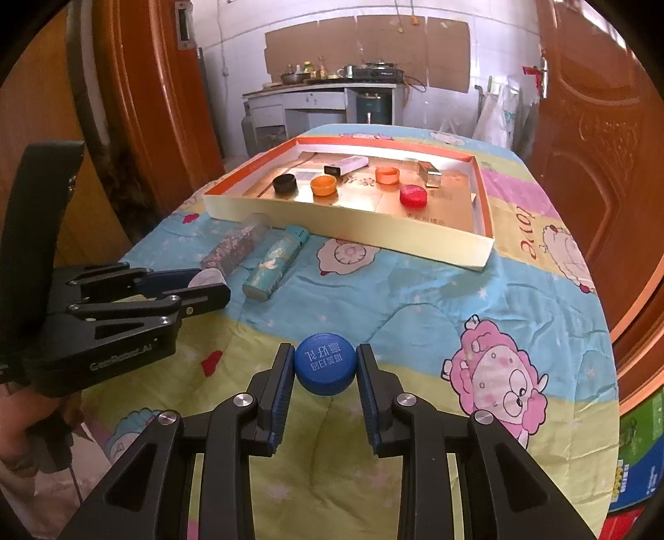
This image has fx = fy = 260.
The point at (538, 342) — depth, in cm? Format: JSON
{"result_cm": 13.1}
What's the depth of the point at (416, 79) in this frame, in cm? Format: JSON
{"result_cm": 141.0}
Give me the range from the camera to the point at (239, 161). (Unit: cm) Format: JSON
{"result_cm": 242.6}
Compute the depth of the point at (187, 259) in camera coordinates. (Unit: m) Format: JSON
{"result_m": 0.227}
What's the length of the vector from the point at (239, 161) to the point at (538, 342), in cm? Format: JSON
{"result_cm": 288.7}
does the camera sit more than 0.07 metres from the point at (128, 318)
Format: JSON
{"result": true}
